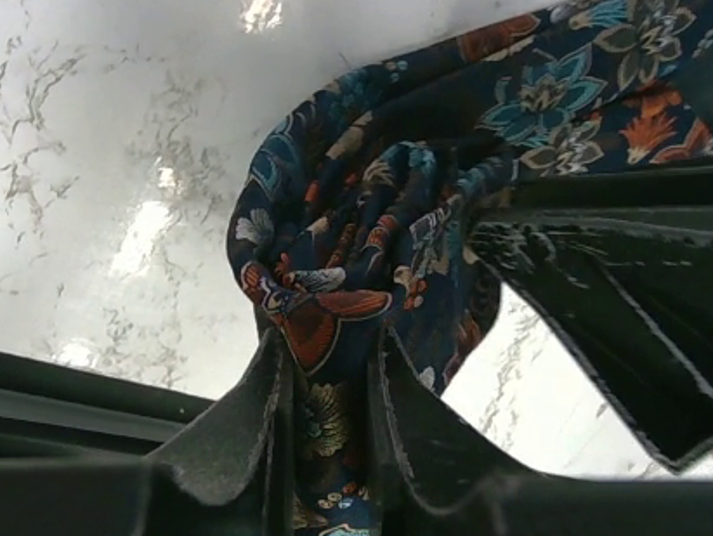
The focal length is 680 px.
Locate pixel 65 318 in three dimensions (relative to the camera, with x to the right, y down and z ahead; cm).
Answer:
(-9.0, 1.6, 20.9)

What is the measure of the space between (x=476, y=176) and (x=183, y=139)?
0.08 meters

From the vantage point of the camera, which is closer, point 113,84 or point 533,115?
point 113,84

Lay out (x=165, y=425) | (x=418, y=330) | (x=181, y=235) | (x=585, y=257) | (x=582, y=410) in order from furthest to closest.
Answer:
(x=582, y=410)
(x=165, y=425)
(x=181, y=235)
(x=585, y=257)
(x=418, y=330)

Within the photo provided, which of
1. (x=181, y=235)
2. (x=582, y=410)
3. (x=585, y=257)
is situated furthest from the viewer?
(x=582, y=410)

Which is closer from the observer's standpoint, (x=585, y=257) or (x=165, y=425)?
(x=585, y=257)

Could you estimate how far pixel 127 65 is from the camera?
0.572 feet

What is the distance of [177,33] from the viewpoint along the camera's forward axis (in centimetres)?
17.5

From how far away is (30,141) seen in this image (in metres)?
0.18

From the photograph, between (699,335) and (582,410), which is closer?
(699,335)

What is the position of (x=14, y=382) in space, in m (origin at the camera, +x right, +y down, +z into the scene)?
(-0.110, 0.037, 0.216)

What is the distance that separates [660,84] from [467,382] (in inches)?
5.59

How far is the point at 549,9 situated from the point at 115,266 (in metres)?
0.15

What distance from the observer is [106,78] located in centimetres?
17.5

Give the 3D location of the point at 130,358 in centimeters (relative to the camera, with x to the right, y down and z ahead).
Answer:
(-7.6, 3.0, 22.6)

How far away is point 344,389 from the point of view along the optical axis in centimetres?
11.7

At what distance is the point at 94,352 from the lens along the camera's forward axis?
22.0 centimetres

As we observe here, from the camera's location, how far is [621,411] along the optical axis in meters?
0.17

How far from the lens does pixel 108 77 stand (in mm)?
175

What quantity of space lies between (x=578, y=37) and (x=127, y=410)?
195mm

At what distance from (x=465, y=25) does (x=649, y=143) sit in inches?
3.20

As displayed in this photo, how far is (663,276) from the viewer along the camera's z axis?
6.29 inches
